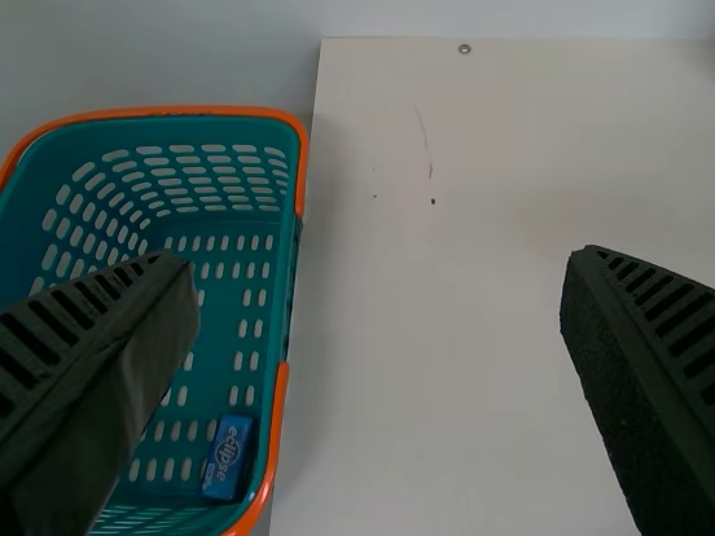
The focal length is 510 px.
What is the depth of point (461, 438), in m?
0.40
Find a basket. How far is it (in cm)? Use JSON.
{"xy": [105, 187], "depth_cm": 54.4}
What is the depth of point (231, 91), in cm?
68.5
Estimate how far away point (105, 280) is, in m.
0.10
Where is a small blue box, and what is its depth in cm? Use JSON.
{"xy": [228, 448], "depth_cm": 50.4}
